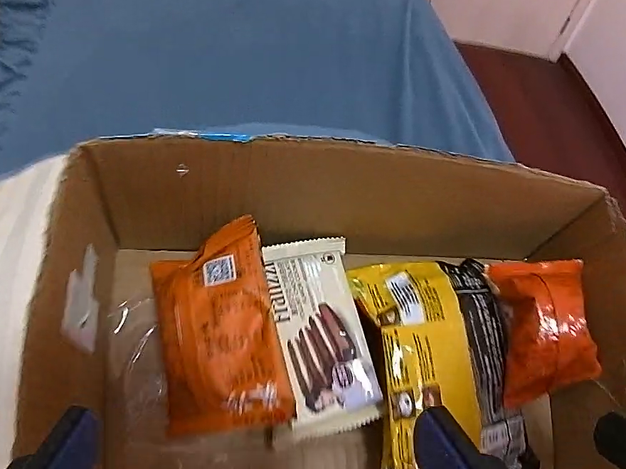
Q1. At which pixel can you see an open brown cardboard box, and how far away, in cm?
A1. [323, 175], 20.9 cm

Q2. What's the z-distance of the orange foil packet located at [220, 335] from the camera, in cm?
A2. 21.5

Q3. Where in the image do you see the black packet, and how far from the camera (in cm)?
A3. [490, 352], 23.3 cm

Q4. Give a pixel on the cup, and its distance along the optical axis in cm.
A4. cup not visible

